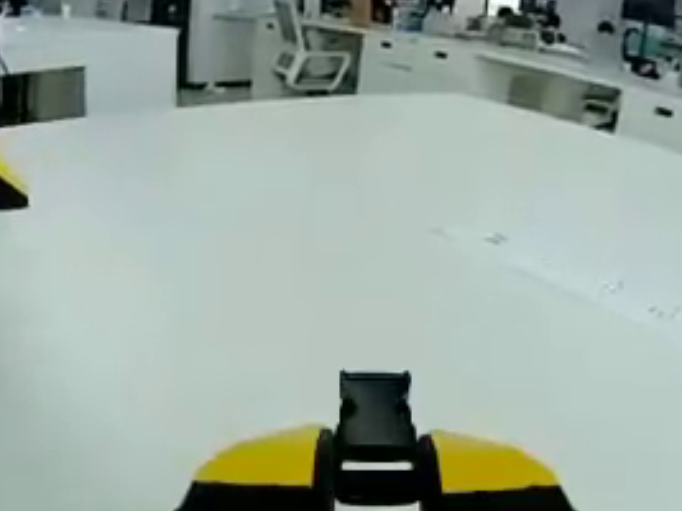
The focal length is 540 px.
Q: Depth estimate for point [203, 203], please. Tell me briefly.
A: Looks like 38.7 centimeters.
Q: Where along the depth axis is point [16, 185], counting from the camera? Tell me briefly.
A: About 19.5 centimeters.
Q: Guess how far point [24, 392] is from the lens. Answer in a sentence.
A: The depth is 19.2 centimeters.
Q: Let me know the depth of point [555, 93]. Tell me briefly.
A: Approximately 299.5 centimeters.
Q: Guess how far point [159, 394] is from the lens. Tell me briefly.
A: Maybe 20.5 centimeters.
Q: Identify whichever of point [425, 175] and point [1, 213] lies farther from the camera. Tell me briefly.
A: Looks like point [425, 175].
